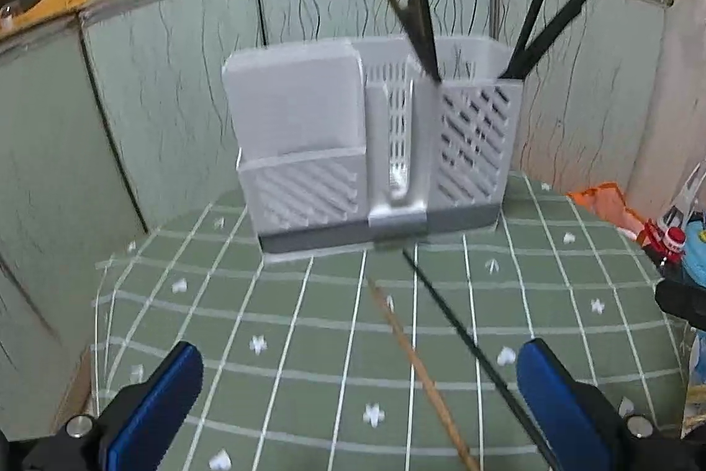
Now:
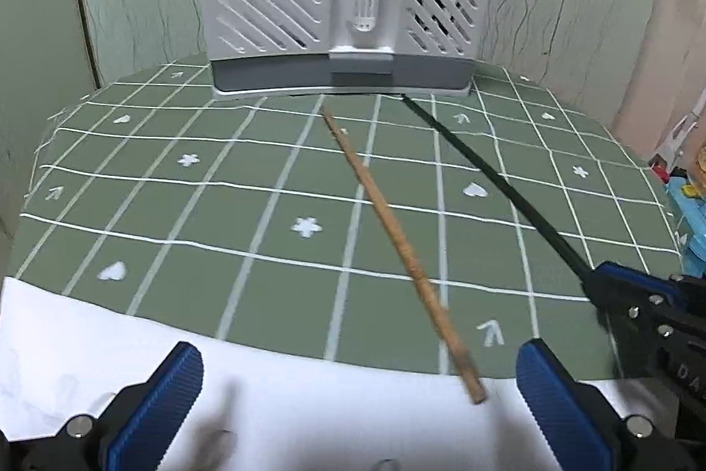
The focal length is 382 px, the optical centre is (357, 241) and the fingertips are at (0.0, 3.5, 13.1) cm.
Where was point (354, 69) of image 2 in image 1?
[392, 231]
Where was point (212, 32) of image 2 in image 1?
[256, 209]
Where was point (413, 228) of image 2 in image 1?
[457, 406]
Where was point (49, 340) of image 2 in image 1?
out of view
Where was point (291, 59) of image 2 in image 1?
[333, 227]
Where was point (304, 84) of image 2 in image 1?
[346, 242]
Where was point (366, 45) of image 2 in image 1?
[400, 204]
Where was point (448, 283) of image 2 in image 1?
[485, 450]
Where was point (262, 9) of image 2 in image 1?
[303, 185]
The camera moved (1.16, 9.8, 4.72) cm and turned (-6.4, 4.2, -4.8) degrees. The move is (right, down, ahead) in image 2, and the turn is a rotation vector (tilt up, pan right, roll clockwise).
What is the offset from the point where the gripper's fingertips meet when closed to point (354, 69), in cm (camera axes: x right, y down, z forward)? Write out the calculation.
Same point in image 1: (392, 231)
Lens distortion: too large to triangulate
Depth by eye ~ 30.1 cm
Right of the camera ~ -0.3 cm
Down from the camera ~ -14.6 cm
Offset = (right, down, depth) - fingertips = (-0.3, -14.6, 30.1) - (0.0, 3.5, 13.1) = (-0.3, -18.1, 17.0) cm
Would the fingertips close on that exact spot? no
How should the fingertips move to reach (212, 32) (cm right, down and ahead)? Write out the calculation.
Same point in image 1: (256, 209)
Lens distortion: too large to triangulate
Depth by eye ~ 25.8 cm
Right of the camera ~ -11.7 cm
Down from the camera ~ -16.8 cm
Offset = (right, down, depth) - fingertips = (-11.7, -16.8, 25.8) - (0.0, 3.5, 13.1) = (-11.7, -20.3, 12.7) cm
Would the fingertips close on that exact spot? no
